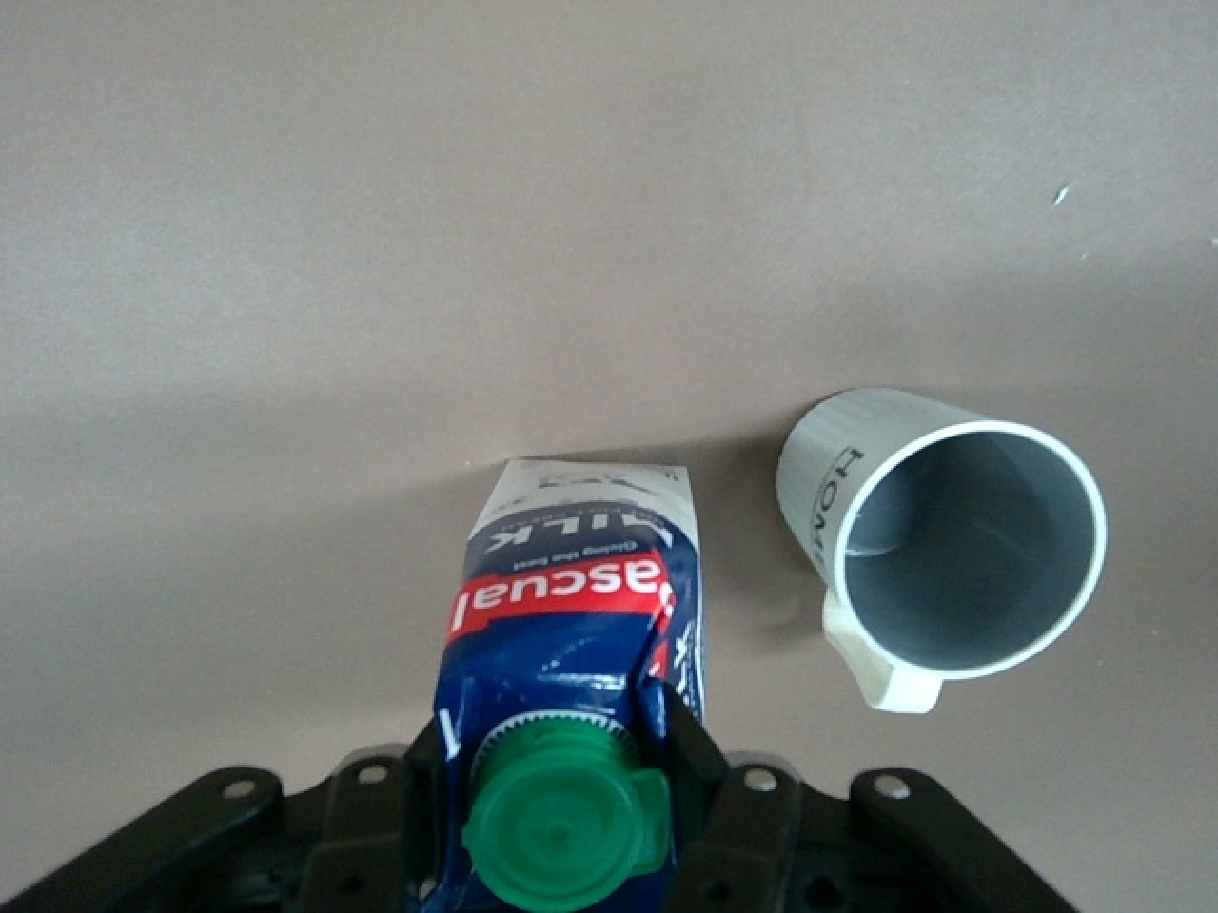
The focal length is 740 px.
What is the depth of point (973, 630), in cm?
24.7
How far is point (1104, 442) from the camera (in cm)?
31.1
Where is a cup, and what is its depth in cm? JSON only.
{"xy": [948, 524], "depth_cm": 29.9}
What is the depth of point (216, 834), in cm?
10.2
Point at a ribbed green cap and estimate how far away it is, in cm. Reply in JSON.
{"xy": [568, 818], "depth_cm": 11.8}
